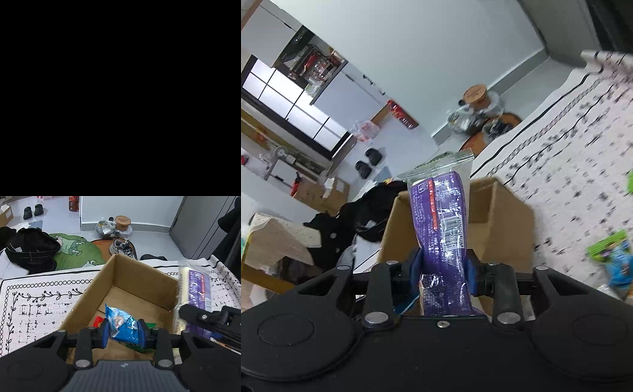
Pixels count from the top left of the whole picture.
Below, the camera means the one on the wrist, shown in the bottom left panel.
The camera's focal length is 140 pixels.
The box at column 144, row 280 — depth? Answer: 27 cm
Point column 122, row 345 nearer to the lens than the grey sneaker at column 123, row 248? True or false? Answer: True
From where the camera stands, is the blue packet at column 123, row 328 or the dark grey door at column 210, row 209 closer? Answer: The blue packet
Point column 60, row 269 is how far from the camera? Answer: 90 cm
